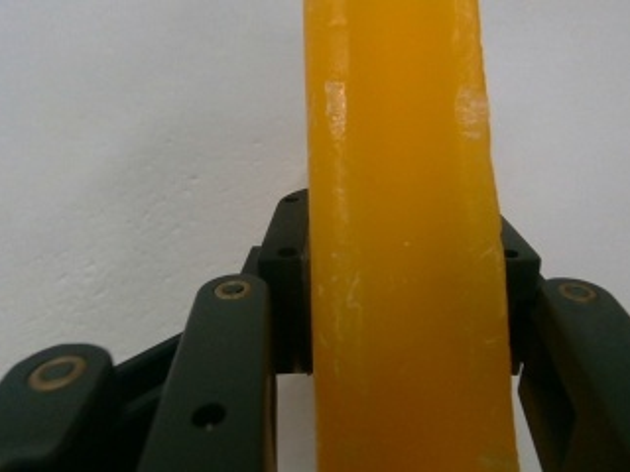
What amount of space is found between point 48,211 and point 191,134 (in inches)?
2.00

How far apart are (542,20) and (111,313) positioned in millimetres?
180

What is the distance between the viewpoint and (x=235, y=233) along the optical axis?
0.14m

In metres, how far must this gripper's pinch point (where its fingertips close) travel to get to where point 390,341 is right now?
0.05

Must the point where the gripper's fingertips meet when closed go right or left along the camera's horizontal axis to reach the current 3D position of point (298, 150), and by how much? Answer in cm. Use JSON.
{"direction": "left", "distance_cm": 2.0}

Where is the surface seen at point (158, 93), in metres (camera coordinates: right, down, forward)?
(-0.052, -0.048, 0.148)

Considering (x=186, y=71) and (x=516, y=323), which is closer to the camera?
(x=516, y=323)

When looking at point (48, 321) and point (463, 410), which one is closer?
point (463, 410)

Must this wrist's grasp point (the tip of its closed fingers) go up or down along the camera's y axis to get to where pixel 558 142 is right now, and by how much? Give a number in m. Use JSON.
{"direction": "up", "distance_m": 0.028}

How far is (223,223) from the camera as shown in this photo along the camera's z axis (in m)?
0.14

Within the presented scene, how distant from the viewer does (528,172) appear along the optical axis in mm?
141

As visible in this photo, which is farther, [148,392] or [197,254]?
[197,254]

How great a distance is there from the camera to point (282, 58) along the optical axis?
0.490ft

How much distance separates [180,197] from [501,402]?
0.11 meters

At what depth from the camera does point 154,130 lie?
5.75 inches

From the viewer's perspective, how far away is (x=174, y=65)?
15.0 centimetres

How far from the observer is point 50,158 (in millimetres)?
145

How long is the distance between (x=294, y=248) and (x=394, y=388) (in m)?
0.03

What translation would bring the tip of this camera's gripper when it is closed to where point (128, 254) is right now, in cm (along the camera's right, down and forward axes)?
(-7.2, 1.0, 3.3)

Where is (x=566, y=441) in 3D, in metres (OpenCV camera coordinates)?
(0.039, 0.032, 0.062)

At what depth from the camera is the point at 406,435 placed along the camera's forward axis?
0.07 meters

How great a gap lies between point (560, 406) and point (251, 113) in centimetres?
12.3

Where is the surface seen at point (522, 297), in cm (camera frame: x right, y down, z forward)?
(3.9, 1.2, 7.7)

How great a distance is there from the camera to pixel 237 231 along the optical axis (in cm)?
14.0

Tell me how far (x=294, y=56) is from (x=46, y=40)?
0.08 meters
